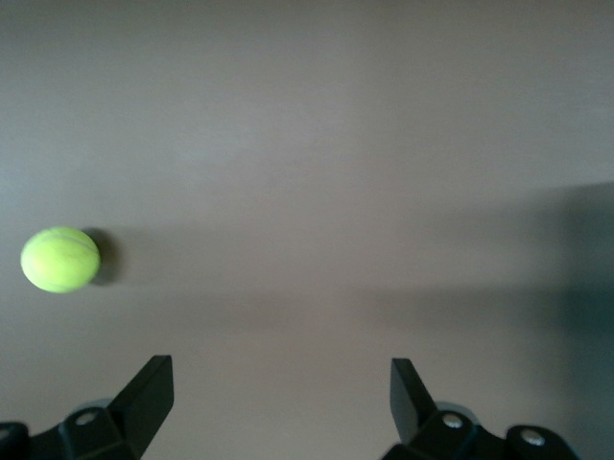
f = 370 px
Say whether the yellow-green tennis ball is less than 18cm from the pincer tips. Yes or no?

No

